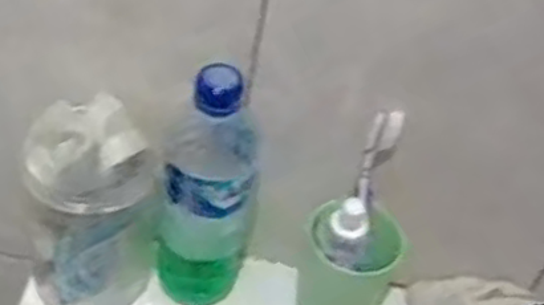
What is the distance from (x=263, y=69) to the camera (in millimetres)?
609

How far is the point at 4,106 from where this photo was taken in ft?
2.016

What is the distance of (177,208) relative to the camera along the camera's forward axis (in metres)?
0.586

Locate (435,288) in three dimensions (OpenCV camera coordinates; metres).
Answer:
(0.128, 0.109, 0.695)

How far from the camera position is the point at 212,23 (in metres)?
0.539

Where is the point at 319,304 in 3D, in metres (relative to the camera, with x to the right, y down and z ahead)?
(0.036, 0.123, 0.686)

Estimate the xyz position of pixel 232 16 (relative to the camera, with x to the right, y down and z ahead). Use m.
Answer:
(-0.026, -0.088, 0.534)

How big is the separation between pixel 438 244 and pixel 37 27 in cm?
35.3

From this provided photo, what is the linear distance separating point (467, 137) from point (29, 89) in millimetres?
316

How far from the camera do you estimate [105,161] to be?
55.7cm

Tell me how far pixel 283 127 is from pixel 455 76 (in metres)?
0.133

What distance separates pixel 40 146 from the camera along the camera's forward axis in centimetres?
56.7

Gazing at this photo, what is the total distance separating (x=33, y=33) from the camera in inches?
22.05

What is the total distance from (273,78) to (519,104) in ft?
0.537

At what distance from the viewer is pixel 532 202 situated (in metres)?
0.640

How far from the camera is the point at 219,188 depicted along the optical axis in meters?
0.561

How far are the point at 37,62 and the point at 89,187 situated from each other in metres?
0.106
